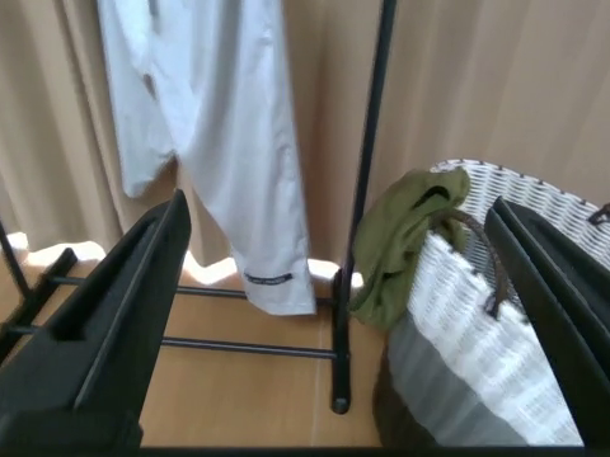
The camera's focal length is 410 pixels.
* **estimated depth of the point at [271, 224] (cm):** 60
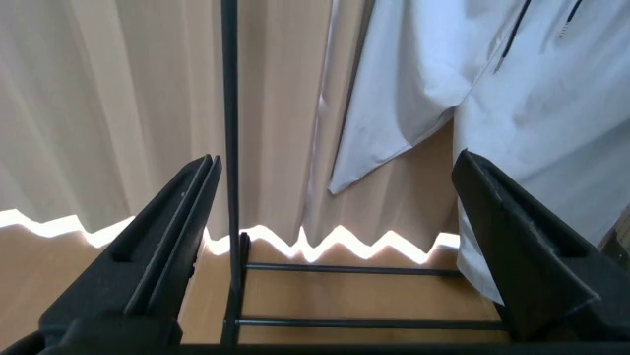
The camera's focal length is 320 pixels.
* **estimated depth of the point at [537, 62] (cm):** 43
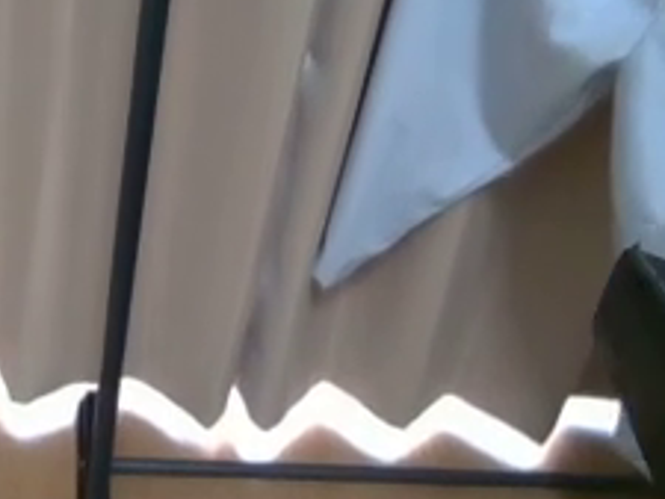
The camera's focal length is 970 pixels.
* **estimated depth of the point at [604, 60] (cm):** 78
